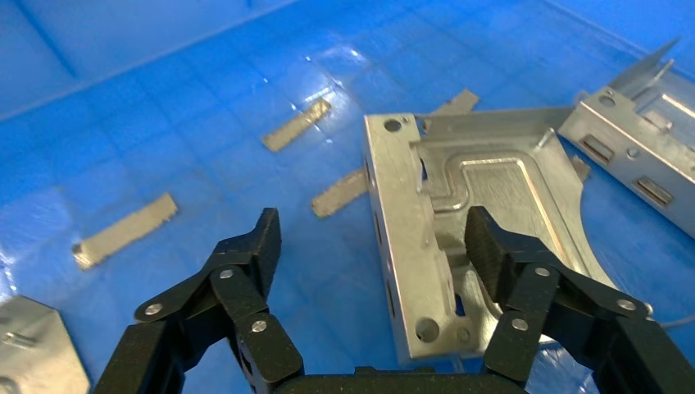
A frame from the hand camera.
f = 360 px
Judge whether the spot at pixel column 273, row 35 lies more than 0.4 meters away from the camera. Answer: No.
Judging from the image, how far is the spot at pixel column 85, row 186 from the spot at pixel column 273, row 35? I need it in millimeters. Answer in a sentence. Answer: The vector from the spot at pixel column 85, row 186 to the spot at pixel column 273, row 35 has a length of 190 millimeters.
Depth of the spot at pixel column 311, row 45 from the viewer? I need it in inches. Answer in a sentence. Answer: The camera is separated from the spot at pixel column 311, row 45 by 12.0 inches.
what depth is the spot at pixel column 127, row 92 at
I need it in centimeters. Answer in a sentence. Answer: Seen from the camera, the spot at pixel column 127, row 92 lies at a depth of 27.3 centimeters.
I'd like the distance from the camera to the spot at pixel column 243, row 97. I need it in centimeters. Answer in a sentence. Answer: Seen from the camera, the spot at pixel column 243, row 97 lies at a depth of 27.0 centimeters.
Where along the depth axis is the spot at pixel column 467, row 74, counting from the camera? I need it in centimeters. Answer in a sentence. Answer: In this image, the depth of the spot at pixel column 467, row 74 is roughly 28.6 centimeters.
